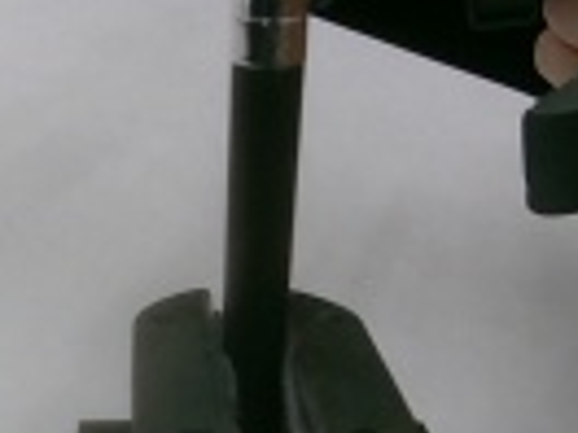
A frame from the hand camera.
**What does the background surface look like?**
It is a plain, pale grey surface.

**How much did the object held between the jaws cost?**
The photo doesn't show its price, so I can't tell.

**distance from camera to the spot at pixel x=50, y=107? No need to be exact.**
about 40 cm

**Depth estimate for the thin black rod at pixel x=269, y=159, please. No need to be exact.**
about 9 cm

**Give an estimate of the distance between the thin black rod at pixel x=269, y=159 and the spot at pixel x=356, y=251. No need to be exact.**
about 29 cm

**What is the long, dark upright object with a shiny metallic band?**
It is a slim, cylindrical stick that looks like a pen or a brush handle.

**Between the spot at pixel x=575, y=220 and the spot at pixel x=356, y=251, which is at greater depth?**
the spot at pixel x=575, y=220

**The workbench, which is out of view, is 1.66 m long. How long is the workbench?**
1.66 m

